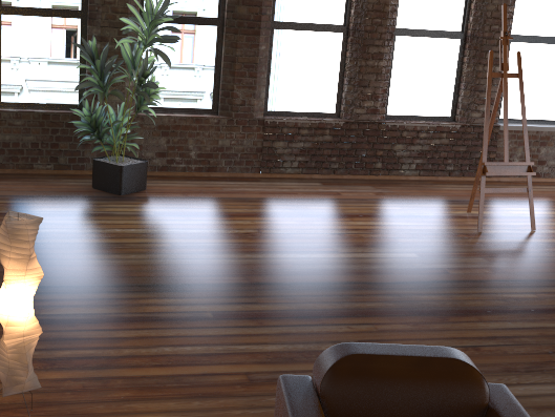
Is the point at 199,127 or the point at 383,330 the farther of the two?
the point at 199,127

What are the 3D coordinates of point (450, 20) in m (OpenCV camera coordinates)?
(2.01, -2.19, 11.00)

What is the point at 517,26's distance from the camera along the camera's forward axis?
11258 millimetres

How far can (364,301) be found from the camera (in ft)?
22.6

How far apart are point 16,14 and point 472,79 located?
527 cm

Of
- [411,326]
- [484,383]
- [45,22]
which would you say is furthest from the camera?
[45,22]

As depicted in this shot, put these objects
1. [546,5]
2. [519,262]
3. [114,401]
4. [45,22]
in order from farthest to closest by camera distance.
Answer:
[546,5] > [45,22] > [519,262] > [114,401]

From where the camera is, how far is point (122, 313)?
20.5ft

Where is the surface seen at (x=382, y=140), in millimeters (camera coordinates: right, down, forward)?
(1219, -796, 10951)

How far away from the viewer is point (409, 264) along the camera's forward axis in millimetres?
7893

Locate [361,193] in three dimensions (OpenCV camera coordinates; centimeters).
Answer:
(91, -16, 1025)

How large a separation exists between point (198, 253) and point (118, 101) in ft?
9.72

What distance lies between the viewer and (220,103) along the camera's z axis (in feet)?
34.0

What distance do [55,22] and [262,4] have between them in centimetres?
225

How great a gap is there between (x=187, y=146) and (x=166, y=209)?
1.56 metres

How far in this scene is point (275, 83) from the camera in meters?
10.6

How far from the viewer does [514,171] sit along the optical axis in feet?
30.2

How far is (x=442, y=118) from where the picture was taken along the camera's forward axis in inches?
443

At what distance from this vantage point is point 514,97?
37.6 feet

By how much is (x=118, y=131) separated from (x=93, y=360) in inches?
173

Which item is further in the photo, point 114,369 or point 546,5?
point 546,5

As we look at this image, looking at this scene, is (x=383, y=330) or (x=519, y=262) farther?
(x=519, y=262)

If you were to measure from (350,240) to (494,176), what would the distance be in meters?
3.70
